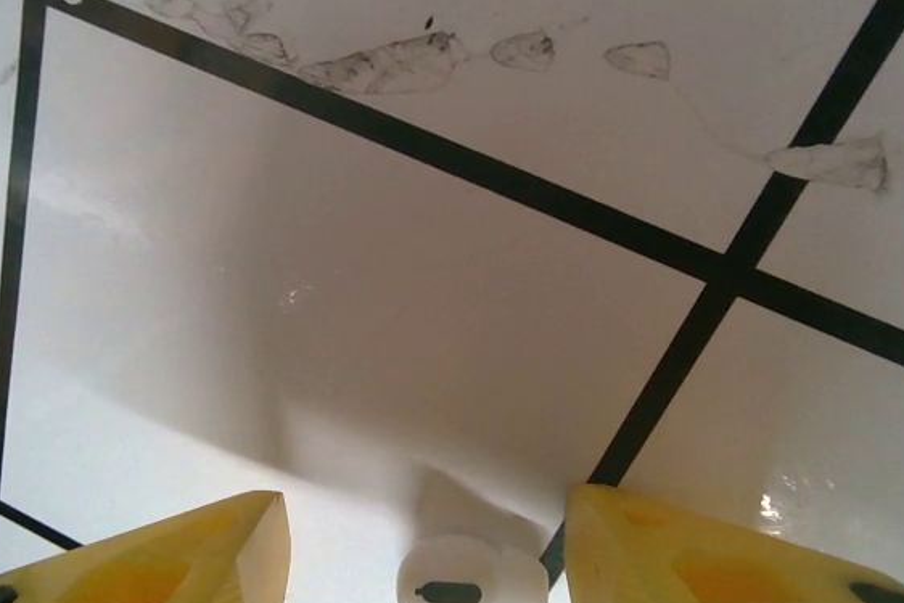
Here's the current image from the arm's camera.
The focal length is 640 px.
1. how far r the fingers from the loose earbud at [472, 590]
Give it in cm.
Around 1.1 cm.
